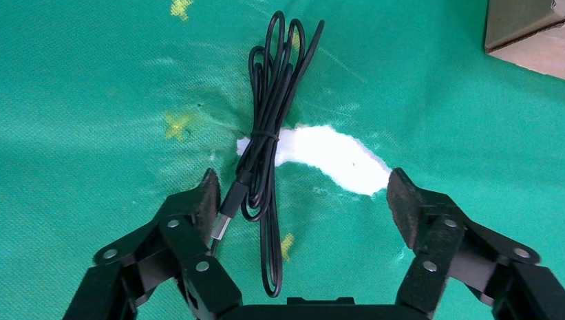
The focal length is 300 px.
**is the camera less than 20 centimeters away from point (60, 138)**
Yep

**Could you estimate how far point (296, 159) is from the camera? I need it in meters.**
0.186 meters

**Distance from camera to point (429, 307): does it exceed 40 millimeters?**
Yep

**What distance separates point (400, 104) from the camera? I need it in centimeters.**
20.2 centimeters

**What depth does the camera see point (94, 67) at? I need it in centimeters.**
15.8 centimeters

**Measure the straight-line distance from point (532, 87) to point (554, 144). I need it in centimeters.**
4.9 centimeters

